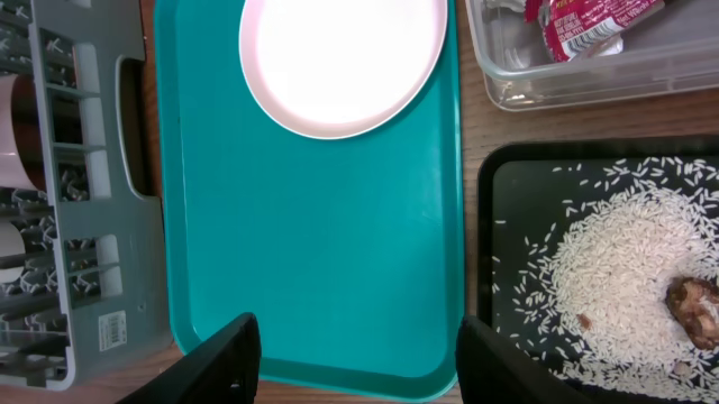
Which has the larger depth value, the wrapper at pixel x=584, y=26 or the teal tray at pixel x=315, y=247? the teal tray
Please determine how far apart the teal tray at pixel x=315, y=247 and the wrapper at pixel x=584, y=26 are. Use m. 0.260 meters
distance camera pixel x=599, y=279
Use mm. 259 millimeters
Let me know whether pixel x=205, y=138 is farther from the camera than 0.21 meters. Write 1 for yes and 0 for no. 1
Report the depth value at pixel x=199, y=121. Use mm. 380 millimeters
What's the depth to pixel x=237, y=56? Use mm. 360 millimeters
